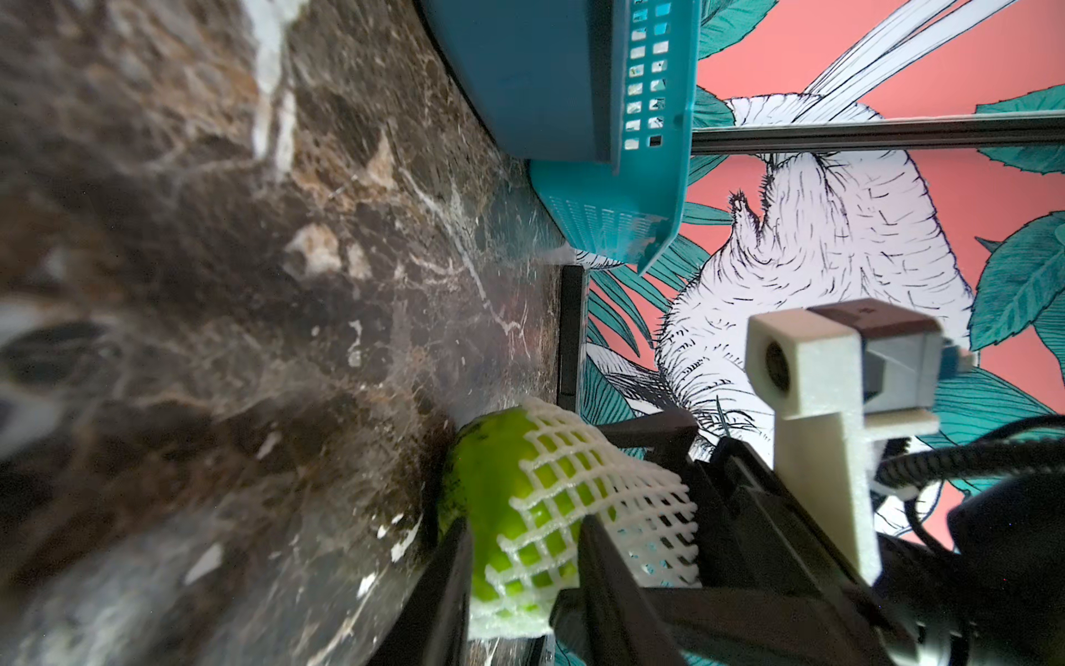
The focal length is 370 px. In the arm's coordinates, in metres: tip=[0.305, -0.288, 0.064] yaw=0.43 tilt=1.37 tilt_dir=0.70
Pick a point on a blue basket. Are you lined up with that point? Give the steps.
Blue basket: pixel (615, 206)
Going straight down, the gripper lands at: (353, 507)
Offset right in the picture ≈ 0.195 m
Offset up in the picture ≈ 0.090 m
Picture right, in the arm's axes = (cos(yaw), sin(yaw)) = (cos(0.43), sin(0.43)) = (0.909, 0.417)
Picture up, in the arm's axes = (-sin(yaw), cos(yaw)) = (-0.417, 0.909)
Move = offset right × picture right + offset up × picture up = 0.195 × (0.909, 0.417) + 0.090 × (-0.417, 0.909) = (0.140, 0.163) m
Goal = tip + move = (0.305, -0.288) + (0.140, 0.163) = (0.445, -0.125) m
Distance to move = √(0.140² + 0.163²) = 0.215 m
Lined up (within 0.02 m)? 0.215 ≥ 0.02, so no
